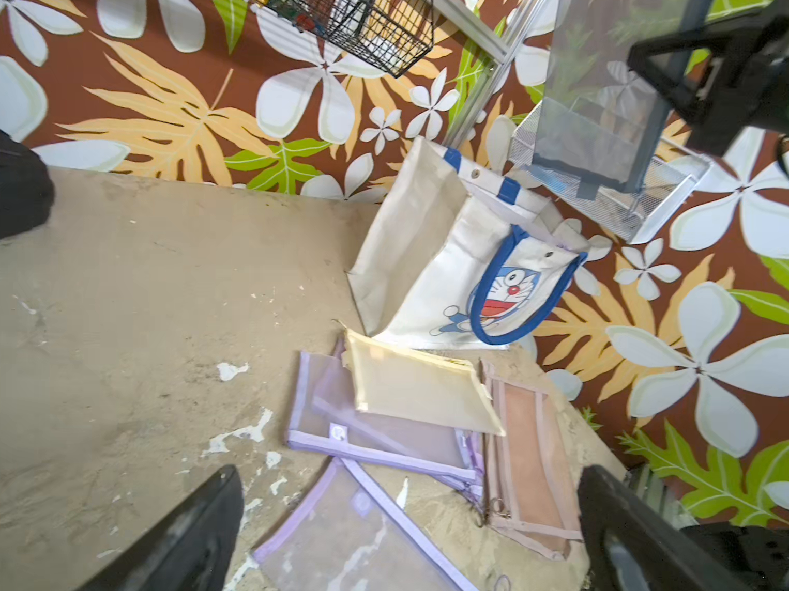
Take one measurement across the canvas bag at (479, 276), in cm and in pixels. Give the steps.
True size ≈ 29.7 cm
Opposite edges: (373, 223), (548, 312)
Apparent size = √((548 − 373)² + (312 − 223)²) = 196 px
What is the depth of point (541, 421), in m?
0.528
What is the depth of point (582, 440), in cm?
59.8
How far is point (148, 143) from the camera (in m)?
0.481
